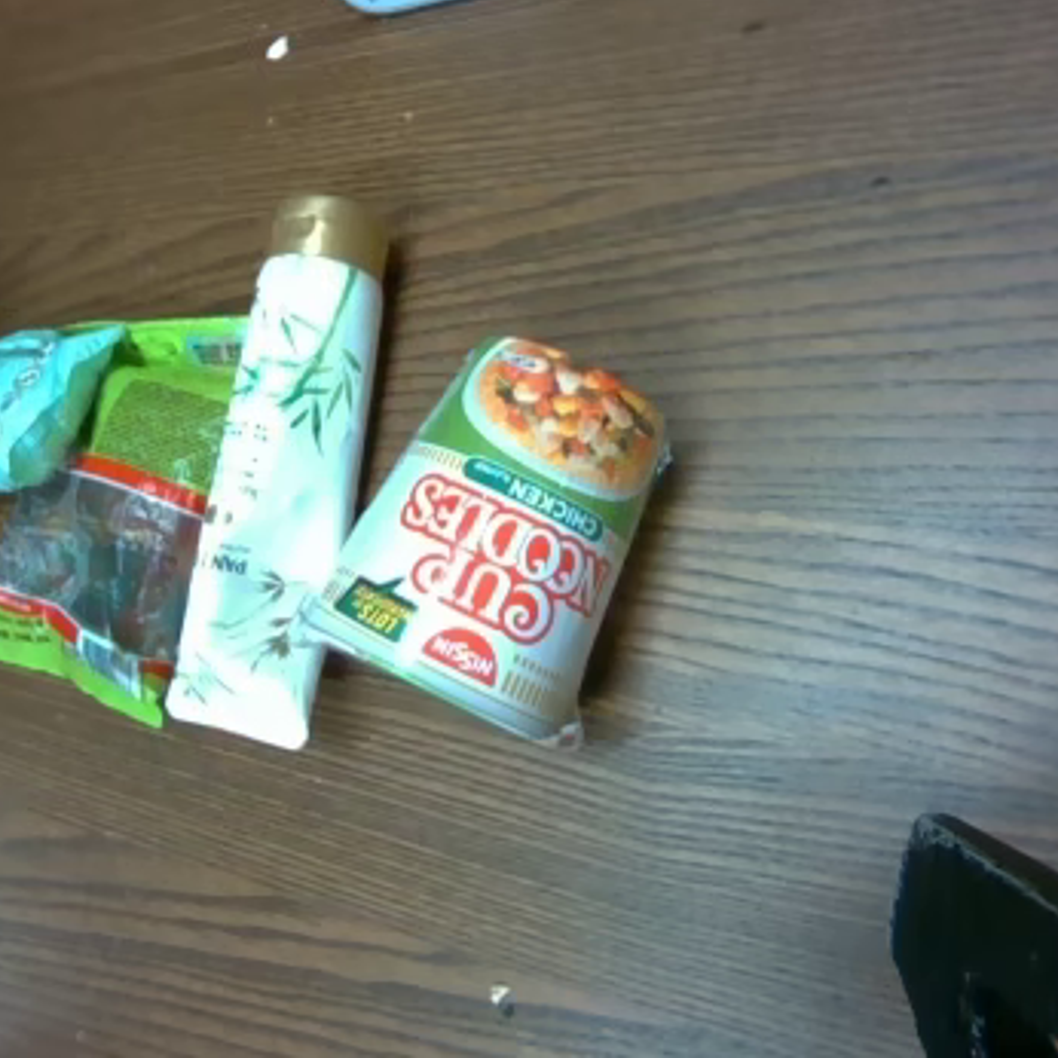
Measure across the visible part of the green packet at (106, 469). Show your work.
True size ≈ 15.8 cm
Edges: (63, 675), (137, 325)
Apparent size = √((137 − 63)² + (675 − 325)²) = 358 px
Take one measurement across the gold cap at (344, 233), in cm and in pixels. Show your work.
True size ≈ 4.4 cm
Edges: (278, 218), (388, 244)
Apparent size = √((388 − 278)² + (244 − 218)²) = 113 px
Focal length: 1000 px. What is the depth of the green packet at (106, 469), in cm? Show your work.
Distance from the camera = focal length × true size / apparent size = 1000 × 15.8 / 358 = 44.1 cm
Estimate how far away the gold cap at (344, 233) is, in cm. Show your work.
Distance from the camera = focal length × true size / apparent size = 1000 × 4.4 / 113 = 38.9 cm
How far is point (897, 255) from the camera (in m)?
0.322
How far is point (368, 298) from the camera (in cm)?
38.5
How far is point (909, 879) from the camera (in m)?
0.092
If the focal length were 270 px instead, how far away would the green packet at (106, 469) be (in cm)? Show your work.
Distance from the camera = focal length × true size / apparent size = 270 × 15.8 / 358 = 11.9 cm
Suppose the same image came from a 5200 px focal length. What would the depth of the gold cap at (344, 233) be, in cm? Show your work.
Distance from the camera = focal length × true size / apparent size = 5200 × 4.4 / 113 = 202.5 cm
